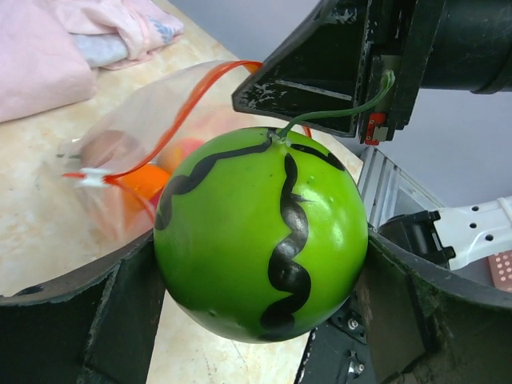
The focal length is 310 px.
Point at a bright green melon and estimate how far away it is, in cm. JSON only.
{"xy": [262, 227], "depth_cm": 8.9}
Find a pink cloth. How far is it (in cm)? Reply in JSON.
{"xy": [46, 75], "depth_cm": 33.4}
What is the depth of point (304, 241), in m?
0.090
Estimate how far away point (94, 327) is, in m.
0.079
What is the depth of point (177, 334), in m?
0.325
